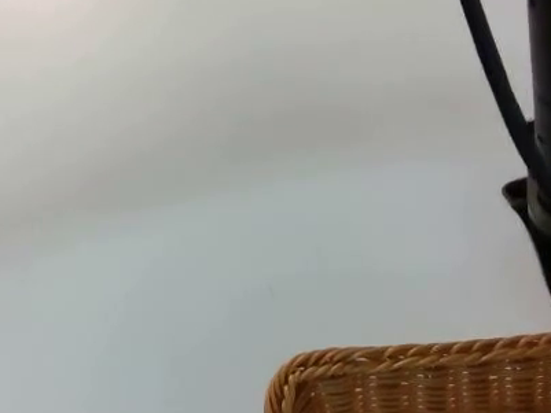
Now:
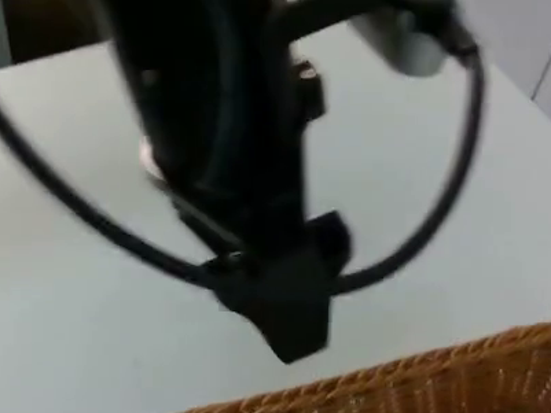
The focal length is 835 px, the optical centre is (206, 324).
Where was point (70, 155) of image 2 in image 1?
[231, 64]
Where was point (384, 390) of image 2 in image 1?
[546, 361]
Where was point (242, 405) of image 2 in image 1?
[387, 352]
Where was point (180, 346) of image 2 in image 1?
[320, 281]
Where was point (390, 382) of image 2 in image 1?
out of view
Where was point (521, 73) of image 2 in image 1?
out of view
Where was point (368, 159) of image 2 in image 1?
out of view
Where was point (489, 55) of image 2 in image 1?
out of view
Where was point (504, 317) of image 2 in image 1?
out of view
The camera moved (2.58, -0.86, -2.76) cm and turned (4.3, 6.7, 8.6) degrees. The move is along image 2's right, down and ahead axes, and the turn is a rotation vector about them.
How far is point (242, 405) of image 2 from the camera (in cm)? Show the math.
In image 1: (387, 352)
Lens distortion: small
Corrected for the turn = (387, 352) rotated by (-4.3, -6.7, -8.6) degrees = (294, 394)
Parallax in x = 294 - 242 = 52 px
Pixels from centre = 294 - 206 = 88 px
Depth = (focal length * move right - pixels from centre * move ahead) / parallax = (835 * 2.58 - 88 * (-2.76)) / 52 = (2154.3 - (-242.88)) / 52 = 2397.18 / 52 = 46.1 cm
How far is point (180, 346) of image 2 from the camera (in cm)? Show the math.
In image 1: (320, 281)
Lens distortion: small
Corrected for the turn = (320, 281) rotated by (-4.3, -6.7, -8.6) degrees = (219, 335)
Parallax in x = 219 - 180 = 39 px
Pixels from centre = 219 - 206 = 13 px
Depth = (focal length * move right - pixels from centre * move ahead) / parallax = (835 * 2.58 - 13 * (-2.76)) / 39 = (2154.3 - (-35.88)) / 39 = 2190.18 / 39 = 56.2 cm
